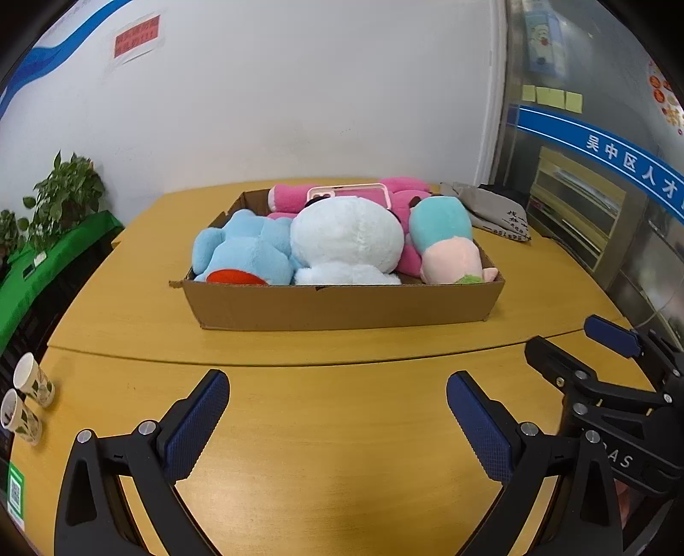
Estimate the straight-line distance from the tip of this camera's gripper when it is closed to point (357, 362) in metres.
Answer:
0.21

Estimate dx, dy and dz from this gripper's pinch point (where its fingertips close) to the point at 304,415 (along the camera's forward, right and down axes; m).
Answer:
(0.141, -0.038, 0.100)

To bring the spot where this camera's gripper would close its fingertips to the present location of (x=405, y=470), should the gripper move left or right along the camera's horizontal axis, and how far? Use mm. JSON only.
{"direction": "right", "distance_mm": 70}

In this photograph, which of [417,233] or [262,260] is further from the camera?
[417,233]

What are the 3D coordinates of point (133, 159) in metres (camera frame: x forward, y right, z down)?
(0.738, -0.862, -0.567)

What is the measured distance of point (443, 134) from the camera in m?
0.83

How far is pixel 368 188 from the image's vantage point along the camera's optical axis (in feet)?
1.55

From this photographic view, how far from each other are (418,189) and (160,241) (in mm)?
639

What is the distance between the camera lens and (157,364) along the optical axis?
30.2 cm

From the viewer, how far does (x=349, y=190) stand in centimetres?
47.2

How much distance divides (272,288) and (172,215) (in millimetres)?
634

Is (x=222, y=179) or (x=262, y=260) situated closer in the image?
(x=262, y=260)

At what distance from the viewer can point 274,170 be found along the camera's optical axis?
2.945 ft

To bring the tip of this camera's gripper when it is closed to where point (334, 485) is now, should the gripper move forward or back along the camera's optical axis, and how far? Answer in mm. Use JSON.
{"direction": "forward", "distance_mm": 81}

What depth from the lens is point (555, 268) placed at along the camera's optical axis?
1.763 ft

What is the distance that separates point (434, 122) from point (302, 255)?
34.11 inches

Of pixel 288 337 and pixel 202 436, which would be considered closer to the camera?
pixel 202 436

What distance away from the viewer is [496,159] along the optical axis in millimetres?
879

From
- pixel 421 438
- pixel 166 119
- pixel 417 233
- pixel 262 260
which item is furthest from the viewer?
pixel 166 119

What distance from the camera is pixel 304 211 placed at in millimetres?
360

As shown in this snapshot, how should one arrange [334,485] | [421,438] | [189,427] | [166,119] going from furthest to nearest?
[166,119]
[421,438]
[334,485]
[189,427]

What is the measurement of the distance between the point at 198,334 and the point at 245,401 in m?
0.14

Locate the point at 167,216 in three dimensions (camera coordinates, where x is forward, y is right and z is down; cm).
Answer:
(68.3, -54.4, -24.9)

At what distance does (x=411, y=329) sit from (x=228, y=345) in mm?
263

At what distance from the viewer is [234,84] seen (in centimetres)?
64.5

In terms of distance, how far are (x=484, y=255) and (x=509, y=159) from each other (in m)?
0.86

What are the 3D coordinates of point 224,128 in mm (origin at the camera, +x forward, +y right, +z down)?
(756, -418, -607)
